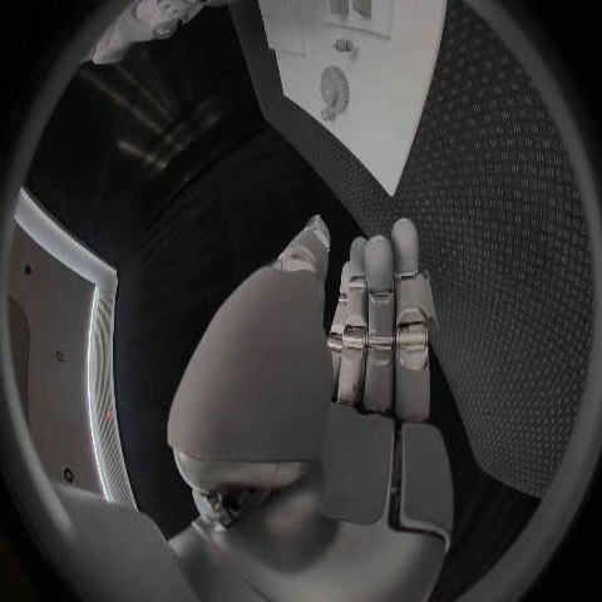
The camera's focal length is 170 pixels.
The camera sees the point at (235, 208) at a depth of 97.0 cm.
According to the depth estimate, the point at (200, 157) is 99.5 cm from the camera.
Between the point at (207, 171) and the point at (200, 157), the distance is 12.9 cm.
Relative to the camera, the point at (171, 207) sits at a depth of 110.7 cm.
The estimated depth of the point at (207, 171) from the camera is 112.0 cm.
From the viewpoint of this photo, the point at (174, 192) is 106.7 cm away.
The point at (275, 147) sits 105.5 cm from the camera.
